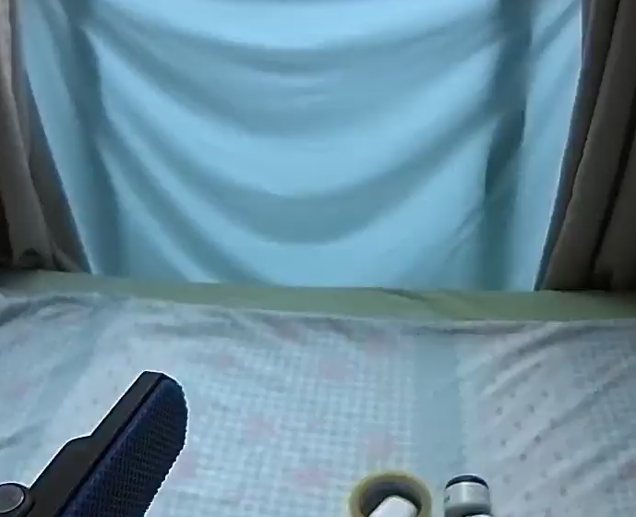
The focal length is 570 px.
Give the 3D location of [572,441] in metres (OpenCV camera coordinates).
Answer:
(0.331, 0.253, 0.680)

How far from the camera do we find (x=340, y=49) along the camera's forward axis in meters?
1.045

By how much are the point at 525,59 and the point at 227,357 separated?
77.5 centimetres

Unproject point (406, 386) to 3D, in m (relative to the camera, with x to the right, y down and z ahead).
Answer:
(0.125, 0.188, 0.812)

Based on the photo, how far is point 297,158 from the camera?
1.166 m

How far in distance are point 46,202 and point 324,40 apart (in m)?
0.730

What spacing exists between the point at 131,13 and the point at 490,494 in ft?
3.566

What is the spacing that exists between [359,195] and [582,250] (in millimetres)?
470

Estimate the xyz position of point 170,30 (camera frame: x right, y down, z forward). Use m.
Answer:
(-0.317, -0.453, 1.072)

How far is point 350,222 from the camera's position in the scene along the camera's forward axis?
122.1 cm

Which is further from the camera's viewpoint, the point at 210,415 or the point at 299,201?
the point at 299,201

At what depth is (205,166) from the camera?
120.7cm

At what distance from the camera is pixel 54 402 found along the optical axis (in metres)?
0.811

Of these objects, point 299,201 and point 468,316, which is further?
point 299,201

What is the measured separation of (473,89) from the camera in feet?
3.424

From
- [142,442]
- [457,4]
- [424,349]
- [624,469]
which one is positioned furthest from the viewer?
[457,4]

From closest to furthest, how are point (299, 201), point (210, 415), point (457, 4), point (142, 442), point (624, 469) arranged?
1. point (142, 442)
2. point (624, 469)
3. point (210, 415)
4. point (457, 4)
5. point (299, 201)

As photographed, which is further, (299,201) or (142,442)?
(299,201)

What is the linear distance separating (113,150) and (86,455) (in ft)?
4.102

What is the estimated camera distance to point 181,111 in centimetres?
115.2

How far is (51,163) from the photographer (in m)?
1.221

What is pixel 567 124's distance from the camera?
1.004m

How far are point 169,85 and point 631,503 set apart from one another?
110.8 cm
